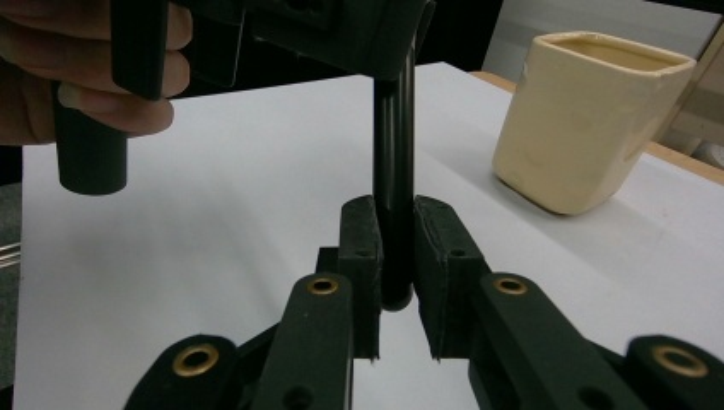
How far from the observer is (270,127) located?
0.351 m

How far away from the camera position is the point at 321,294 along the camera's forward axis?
0.226 ft

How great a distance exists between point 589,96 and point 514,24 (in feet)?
4.885

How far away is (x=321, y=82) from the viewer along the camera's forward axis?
1.482ft

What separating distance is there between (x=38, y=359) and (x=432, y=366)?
177 millimetres

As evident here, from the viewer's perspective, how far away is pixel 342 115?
0.384 meters

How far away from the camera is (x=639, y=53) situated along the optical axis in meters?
0.261

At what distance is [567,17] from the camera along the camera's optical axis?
1.316 meters

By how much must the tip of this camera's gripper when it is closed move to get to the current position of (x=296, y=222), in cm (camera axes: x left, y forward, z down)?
(5.2, 13.6, 0.3)

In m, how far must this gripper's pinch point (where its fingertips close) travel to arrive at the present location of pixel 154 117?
0.120

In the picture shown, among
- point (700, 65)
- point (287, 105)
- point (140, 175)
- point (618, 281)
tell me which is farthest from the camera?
point (700, 65)

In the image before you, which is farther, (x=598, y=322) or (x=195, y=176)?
(x=195, y=176)

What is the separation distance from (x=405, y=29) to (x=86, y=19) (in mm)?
108

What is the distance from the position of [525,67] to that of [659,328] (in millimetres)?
181

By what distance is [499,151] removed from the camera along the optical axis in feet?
0.963

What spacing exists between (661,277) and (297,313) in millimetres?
267

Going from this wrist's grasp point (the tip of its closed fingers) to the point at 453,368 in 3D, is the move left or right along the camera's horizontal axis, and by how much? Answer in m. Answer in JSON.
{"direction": "right", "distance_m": 0.035}

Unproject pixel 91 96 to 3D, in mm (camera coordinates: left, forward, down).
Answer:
(104, 142, -42)

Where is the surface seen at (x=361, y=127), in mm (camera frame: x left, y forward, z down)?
(-1, 367, -78)

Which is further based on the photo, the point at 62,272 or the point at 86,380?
the point at 62,272

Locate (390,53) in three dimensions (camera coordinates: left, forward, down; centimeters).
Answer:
(-0.8, 9.3, -3.8)

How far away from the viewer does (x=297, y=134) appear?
1.133 ft

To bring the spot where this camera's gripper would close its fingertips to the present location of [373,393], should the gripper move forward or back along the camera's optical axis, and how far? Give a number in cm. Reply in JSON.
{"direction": "forward", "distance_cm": 5.0}

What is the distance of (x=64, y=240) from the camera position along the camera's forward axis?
0.715ft

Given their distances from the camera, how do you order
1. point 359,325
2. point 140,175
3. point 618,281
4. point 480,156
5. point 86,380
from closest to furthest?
point 359,325 < point 86,380 < point 618,281 < point 140,175 < point 480,156

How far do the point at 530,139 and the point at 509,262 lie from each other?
0.094 m

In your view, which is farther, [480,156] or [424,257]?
[480,156]
